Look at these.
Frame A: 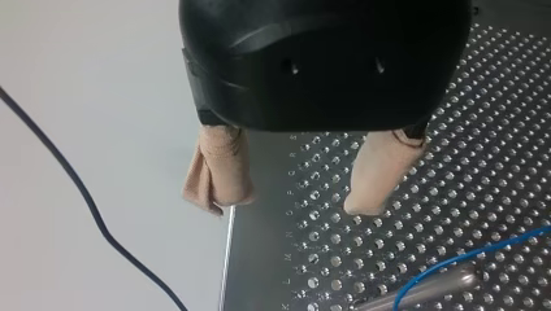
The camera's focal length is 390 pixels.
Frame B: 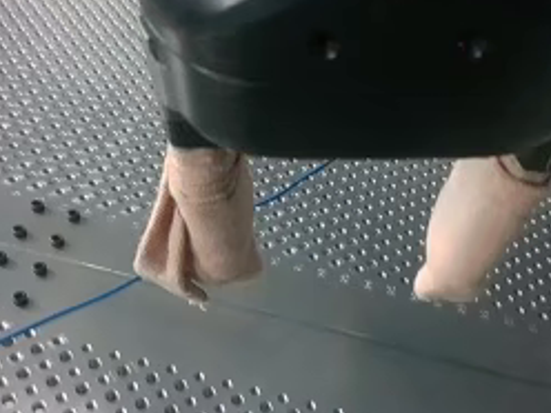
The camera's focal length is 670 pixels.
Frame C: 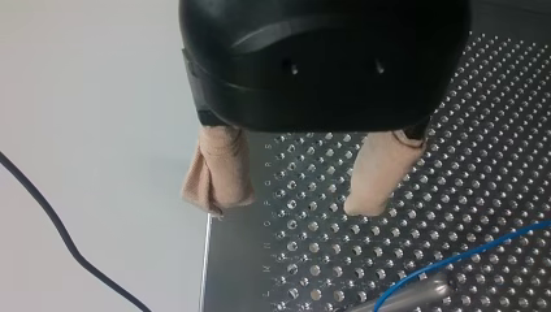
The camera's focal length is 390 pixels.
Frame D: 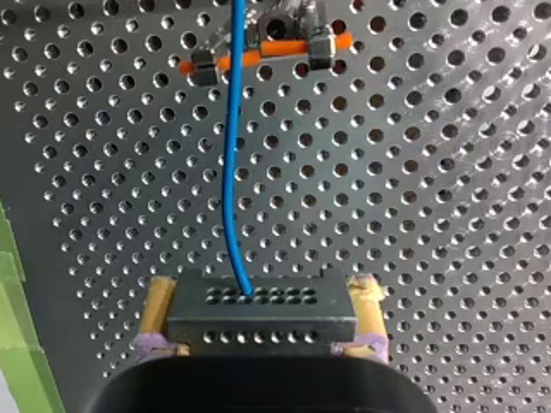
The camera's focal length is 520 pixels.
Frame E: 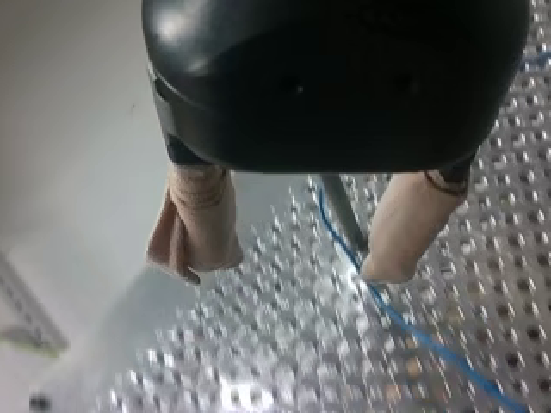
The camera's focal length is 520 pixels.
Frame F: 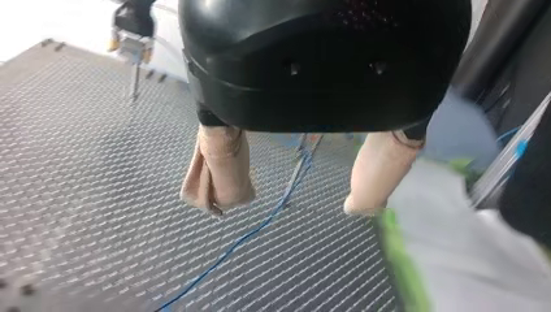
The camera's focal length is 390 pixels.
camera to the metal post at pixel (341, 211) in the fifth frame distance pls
31cm or so.

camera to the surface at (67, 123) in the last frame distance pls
71cm.

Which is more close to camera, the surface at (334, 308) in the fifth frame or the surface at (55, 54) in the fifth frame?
The closer one is the surface at (334, 308) in the fifth frame.

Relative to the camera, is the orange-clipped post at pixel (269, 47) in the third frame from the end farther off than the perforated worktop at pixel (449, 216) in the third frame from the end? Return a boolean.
false

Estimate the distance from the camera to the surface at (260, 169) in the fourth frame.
Roughly 31cm.

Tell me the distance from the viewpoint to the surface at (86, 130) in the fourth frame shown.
Estimated at 31cm.

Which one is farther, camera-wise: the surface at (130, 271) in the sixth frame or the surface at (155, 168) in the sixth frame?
The surface at (155, 168) in the sixth frame.

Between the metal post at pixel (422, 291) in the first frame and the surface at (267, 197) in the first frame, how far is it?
That's roughly 17cm.

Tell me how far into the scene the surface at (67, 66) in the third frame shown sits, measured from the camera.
Maybe 39cm.

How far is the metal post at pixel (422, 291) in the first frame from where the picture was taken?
Estimated at 22cm.

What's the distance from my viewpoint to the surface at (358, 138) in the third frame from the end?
That's 30cm.

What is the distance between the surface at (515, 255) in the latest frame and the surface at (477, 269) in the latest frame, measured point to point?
Just about 15cm.

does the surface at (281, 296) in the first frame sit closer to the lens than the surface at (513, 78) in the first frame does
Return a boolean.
true

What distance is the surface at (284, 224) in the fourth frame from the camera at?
33cm or so.

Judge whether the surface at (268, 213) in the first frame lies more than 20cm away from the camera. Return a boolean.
true

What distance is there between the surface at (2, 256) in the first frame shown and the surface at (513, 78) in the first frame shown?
My estimate is 56cm.

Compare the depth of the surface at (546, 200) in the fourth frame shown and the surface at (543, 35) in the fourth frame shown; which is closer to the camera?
The surface at (543, 35) in the fourth frame shown, it seems.

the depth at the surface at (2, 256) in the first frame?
The depth is 30cm.

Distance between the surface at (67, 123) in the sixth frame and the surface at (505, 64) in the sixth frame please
About 135cm.

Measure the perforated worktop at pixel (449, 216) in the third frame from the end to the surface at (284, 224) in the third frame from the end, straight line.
About 10cm, straight-line.

